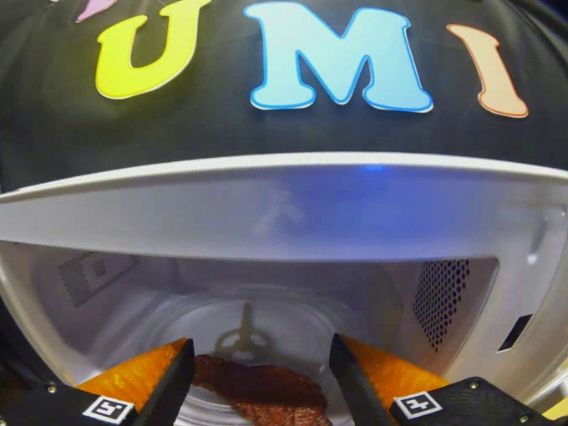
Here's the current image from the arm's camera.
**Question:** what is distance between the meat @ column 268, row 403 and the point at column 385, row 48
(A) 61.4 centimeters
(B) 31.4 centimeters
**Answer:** A

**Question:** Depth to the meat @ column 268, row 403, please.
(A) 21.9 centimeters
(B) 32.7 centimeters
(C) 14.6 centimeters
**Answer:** C

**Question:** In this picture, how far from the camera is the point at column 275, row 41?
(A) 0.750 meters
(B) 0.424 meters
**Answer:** B

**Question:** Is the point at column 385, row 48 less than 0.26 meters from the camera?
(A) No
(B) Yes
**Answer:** A

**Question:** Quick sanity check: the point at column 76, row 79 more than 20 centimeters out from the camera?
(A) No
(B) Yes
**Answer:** B

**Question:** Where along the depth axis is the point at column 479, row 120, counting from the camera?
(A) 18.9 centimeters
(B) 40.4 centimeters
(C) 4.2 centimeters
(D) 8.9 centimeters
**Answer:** B

